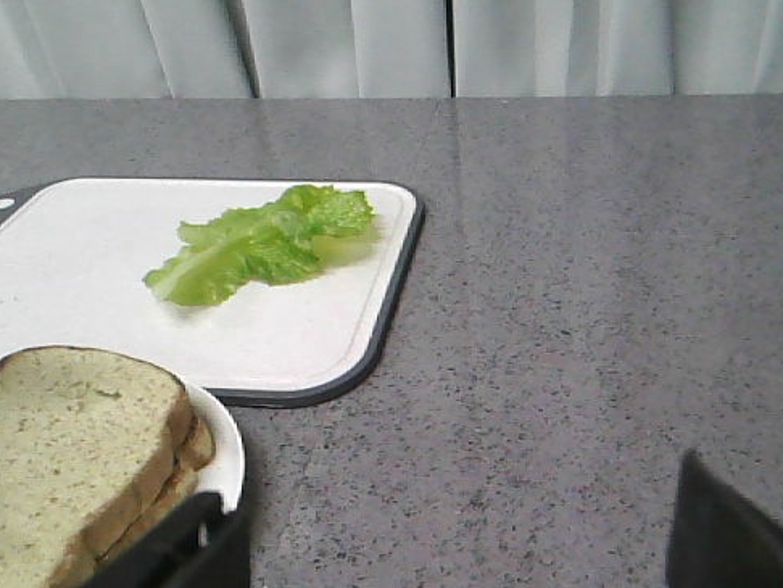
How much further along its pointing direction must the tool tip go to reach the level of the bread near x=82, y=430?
21.7 centimeters
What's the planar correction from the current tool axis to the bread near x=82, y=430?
left 16.3 centimeters / down 9.8 centimeters
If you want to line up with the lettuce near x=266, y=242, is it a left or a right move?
left
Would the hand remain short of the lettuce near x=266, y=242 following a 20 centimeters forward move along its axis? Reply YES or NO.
YES
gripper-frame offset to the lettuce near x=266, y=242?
left 11.7 centimeters / down 6.0 centimeters / forward 40.2 centimeters
